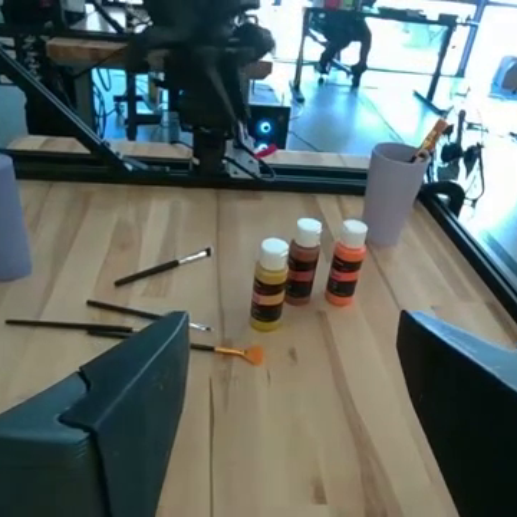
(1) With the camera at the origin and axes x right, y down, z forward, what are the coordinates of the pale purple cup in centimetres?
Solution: 17.7, -7.9, 62.2
